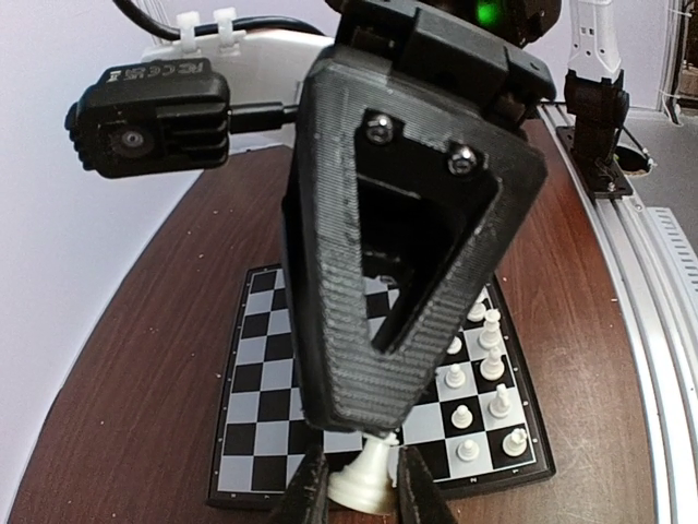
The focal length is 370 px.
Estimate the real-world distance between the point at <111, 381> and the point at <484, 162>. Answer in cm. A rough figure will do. 50 centimeters
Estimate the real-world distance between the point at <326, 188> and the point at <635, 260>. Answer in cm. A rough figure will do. 41 centimeters
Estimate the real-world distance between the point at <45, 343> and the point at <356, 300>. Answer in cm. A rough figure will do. 58 centimeters
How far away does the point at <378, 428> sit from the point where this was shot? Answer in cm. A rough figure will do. 7 centimeters
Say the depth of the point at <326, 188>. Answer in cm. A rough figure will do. 7 centimeters
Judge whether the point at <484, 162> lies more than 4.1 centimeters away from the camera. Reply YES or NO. YES
